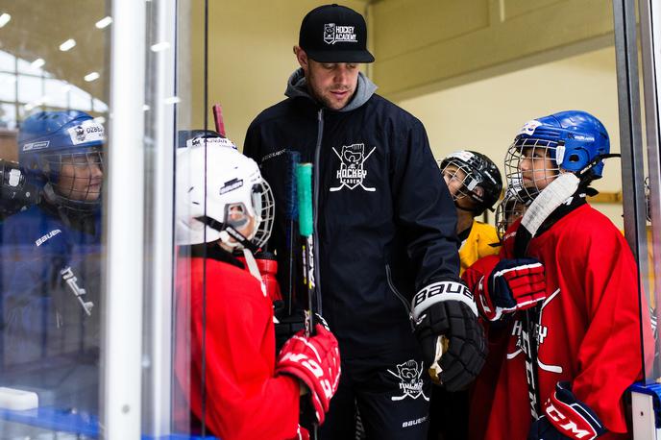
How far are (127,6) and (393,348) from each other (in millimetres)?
1229

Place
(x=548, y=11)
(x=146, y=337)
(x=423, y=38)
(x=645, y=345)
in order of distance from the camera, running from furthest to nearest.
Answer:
(x=423, y=38) > (x=548, y=11) > (x=645, y=345) > (x=146, y=337)

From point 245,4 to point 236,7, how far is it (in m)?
0.10

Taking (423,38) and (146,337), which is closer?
(146,337)

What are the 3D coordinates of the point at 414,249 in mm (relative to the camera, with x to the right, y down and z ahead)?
(233, 81, 1906)

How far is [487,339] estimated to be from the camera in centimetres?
234

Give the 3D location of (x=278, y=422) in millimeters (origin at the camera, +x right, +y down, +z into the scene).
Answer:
(-105, 406, 1379)

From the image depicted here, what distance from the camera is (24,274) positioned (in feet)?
3.82

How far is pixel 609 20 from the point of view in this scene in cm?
430

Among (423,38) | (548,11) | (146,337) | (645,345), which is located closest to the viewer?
(146,337)

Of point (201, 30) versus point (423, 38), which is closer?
point (201, 30)

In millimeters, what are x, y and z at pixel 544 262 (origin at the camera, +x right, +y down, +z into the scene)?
(631, 126, 2029)

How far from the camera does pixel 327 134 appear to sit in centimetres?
201

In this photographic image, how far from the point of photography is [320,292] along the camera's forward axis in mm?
1915

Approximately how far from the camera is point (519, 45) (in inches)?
193

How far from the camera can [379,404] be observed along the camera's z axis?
190 centimetres

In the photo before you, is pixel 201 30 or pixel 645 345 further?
pixel 645 345

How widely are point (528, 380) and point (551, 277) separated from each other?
0.31 meters

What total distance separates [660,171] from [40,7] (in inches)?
57.4

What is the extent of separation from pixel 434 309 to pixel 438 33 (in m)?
4.22

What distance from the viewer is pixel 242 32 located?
5.41m

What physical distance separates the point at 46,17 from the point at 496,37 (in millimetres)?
4375

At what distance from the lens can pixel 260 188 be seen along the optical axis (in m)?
1.57
